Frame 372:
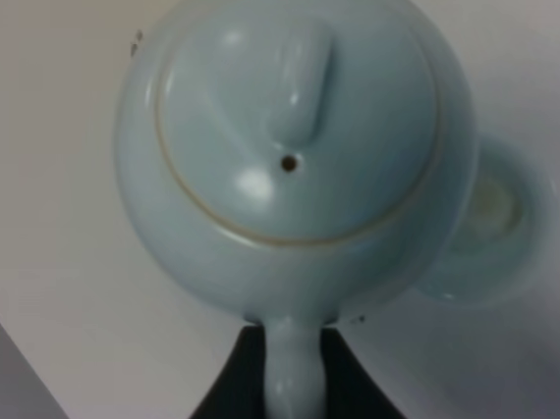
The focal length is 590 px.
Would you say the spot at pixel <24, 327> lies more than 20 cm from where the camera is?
yes
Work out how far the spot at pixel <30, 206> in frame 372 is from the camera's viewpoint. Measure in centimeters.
Roughly 34.3 cm from the viewpoint.
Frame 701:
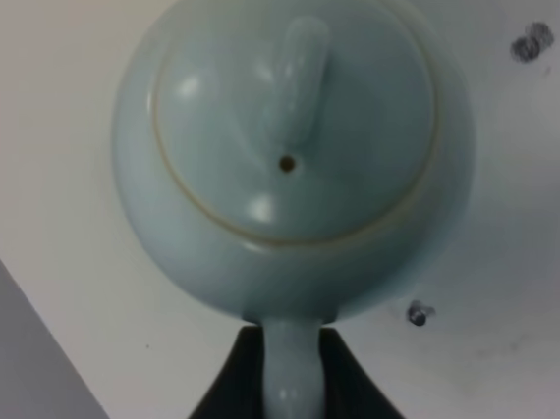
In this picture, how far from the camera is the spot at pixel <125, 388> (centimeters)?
32.5 cm, roughly.
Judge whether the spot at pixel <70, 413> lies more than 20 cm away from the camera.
yes
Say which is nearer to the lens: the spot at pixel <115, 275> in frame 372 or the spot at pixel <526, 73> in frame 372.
The spot at pixel <526, 73> in frame 372 is closest.
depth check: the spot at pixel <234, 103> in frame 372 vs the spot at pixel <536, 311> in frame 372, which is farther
It's the spot at pixel <536, 311> in frame 372.
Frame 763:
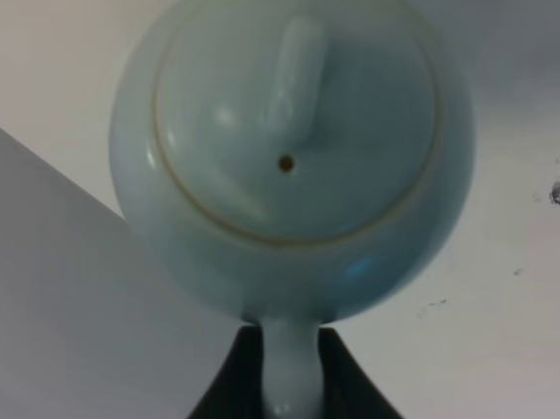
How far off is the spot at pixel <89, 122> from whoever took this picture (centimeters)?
Approximately 29.7 cm.
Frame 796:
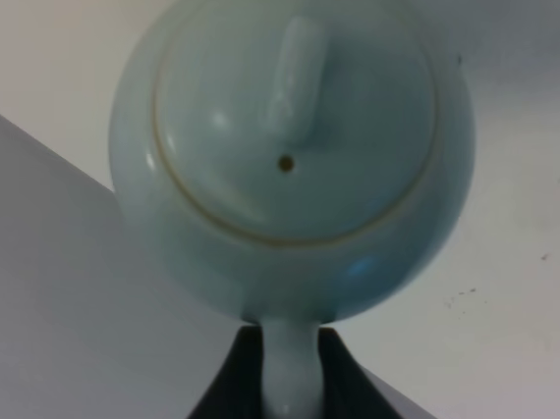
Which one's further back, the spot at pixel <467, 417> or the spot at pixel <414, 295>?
It's the spot at pixel <467, 417>.
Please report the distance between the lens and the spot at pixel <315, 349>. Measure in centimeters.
Roughly 10.6 cm.
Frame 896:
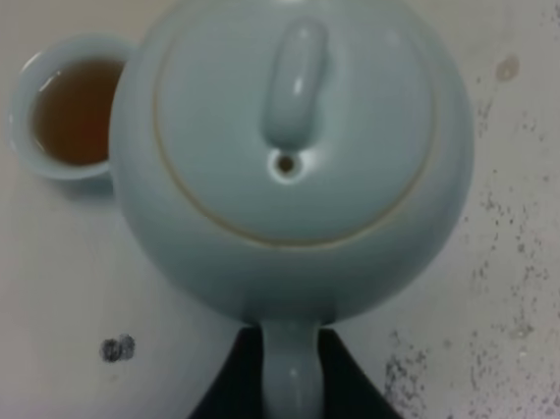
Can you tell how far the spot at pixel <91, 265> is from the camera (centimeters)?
It's roughly 23.3 cm from the lens.
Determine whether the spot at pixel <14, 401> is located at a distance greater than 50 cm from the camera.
no
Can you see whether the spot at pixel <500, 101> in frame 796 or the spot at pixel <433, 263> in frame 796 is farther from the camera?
The spot at pixel <433, 263> in frame 796 is further away.
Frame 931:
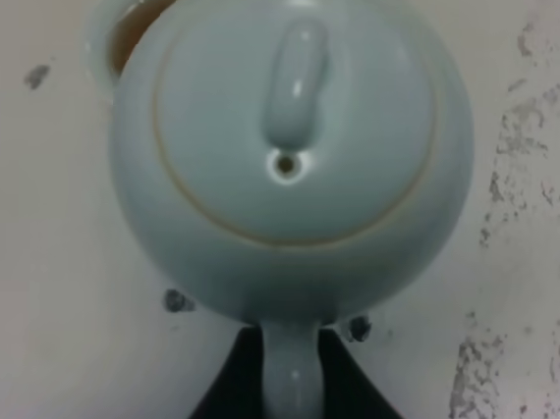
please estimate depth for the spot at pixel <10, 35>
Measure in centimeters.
That's 25.7 cm.
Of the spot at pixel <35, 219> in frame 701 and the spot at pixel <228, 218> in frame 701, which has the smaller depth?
The spot at pixel <228, 218> in frame 701 is closer to the camera.
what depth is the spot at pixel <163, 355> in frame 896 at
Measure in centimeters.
The depth is 21.8 cm.
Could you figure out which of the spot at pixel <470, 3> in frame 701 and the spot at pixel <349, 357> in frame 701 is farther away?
The spot at pixel <470, 3> in frame 701, I'd say.
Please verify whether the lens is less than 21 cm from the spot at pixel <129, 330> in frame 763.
no
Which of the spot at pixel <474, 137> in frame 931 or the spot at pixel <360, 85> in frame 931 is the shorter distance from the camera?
It looks like the spot at pixel <360, 85> in frame 931 is nearer.
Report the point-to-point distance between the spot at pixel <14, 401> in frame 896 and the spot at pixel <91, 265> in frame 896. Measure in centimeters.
Around 5.6 cm.
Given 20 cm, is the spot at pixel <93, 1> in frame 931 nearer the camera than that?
no
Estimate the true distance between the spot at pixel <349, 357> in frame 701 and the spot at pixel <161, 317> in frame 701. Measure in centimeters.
roughly 20.0 cm
